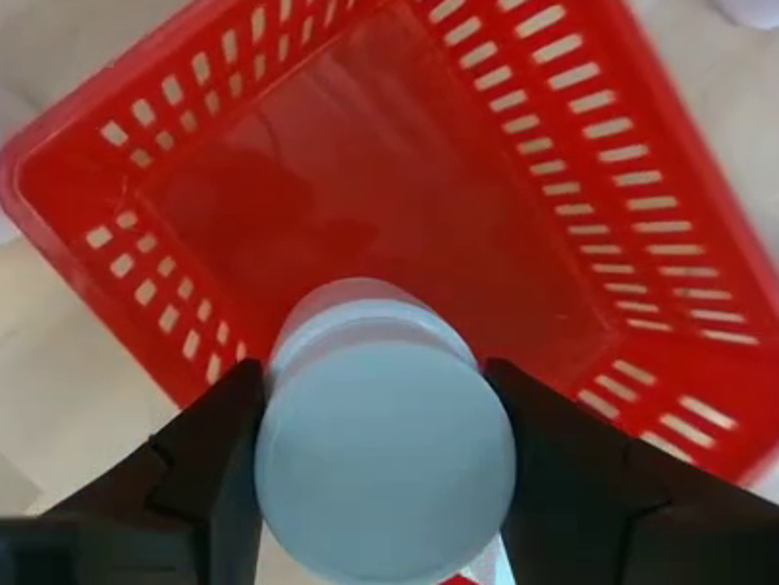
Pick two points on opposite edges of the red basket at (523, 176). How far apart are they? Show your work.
True size: about 14.5 cm
Opposite edges: (28, 127), (749, 225)
Apparent size = sqrt((749 - 28)^2 + (225 - 127)^2) = 728 px
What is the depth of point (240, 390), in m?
0.091
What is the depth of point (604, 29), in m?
0.125
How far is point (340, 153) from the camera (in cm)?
16.9
